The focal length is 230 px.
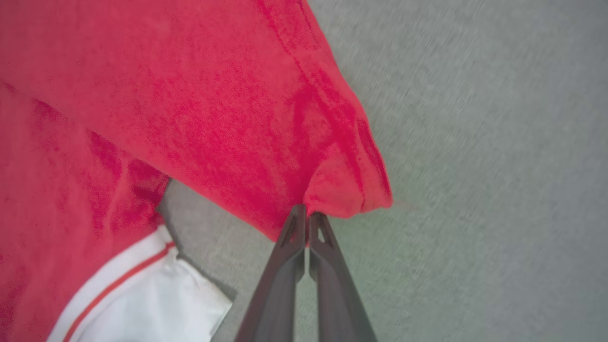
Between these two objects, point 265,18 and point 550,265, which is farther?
point 550,265

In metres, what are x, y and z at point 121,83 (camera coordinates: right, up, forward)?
(-0.097, 0.048, 0.125)

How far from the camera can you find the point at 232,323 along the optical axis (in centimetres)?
14.4

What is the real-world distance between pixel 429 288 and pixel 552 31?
0.19 m

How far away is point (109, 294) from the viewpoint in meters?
0.14

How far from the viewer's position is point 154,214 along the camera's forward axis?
13.7 cm

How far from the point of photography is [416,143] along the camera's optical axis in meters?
0.14

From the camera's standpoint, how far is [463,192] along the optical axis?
14.2 centimetres

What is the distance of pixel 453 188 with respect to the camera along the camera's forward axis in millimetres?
141

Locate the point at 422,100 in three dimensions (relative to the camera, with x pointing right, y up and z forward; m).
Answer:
(0.071, 0.041, 0.136)

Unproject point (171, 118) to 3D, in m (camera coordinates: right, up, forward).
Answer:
(-0.071, 0.029, 0.127)

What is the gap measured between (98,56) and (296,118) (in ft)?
0.37

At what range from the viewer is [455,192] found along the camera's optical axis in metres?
0.14

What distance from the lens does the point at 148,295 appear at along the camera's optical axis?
0.460 feet

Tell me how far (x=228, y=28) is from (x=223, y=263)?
13.1 cm

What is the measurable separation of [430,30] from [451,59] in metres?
0.02

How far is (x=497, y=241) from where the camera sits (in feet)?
0.48

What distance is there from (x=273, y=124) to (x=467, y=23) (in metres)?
0.13

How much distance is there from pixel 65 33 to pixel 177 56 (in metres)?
0.06
